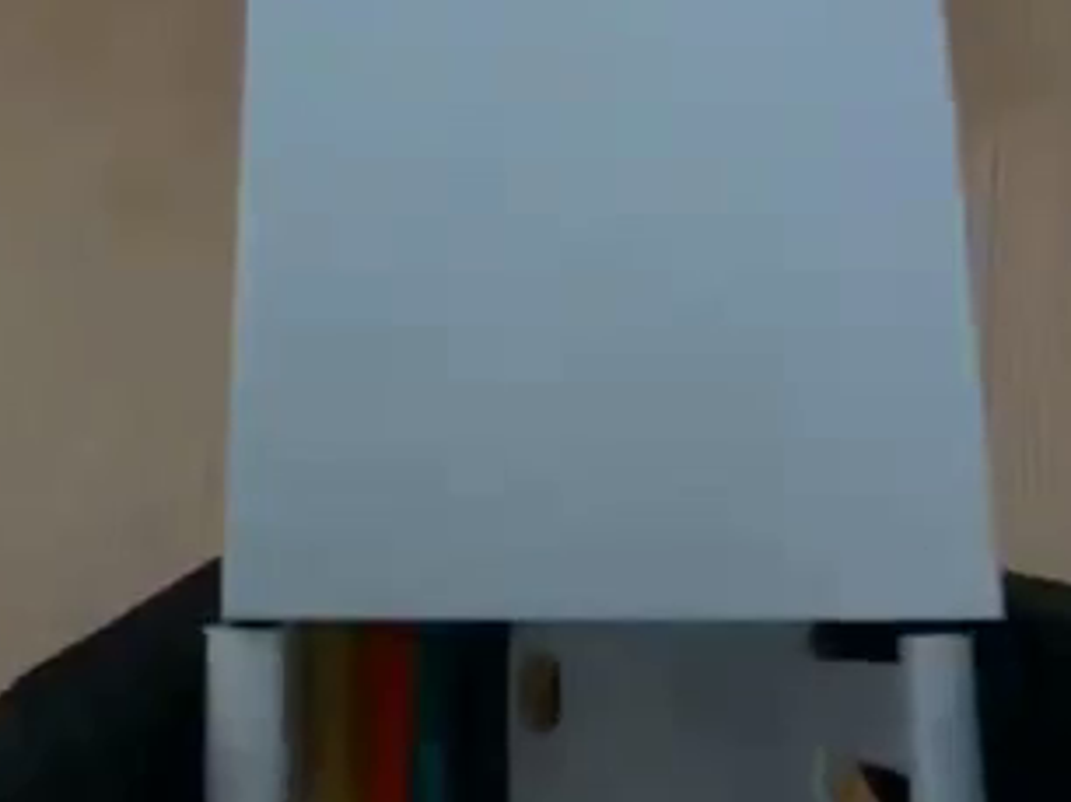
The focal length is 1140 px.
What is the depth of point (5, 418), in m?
0.125
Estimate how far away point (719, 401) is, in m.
0.075
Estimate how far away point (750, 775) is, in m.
0.104
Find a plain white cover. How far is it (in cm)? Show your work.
Pixel: (607, 390)
Edge pixels: (243, 192), (957, 192)
Apparent size = 957 − 243 = 714 px
True size ≈ 5.0 cm
Depth = focal length × true size / apparent size = 1140 × 5.0 / 714 = 8.0 cm
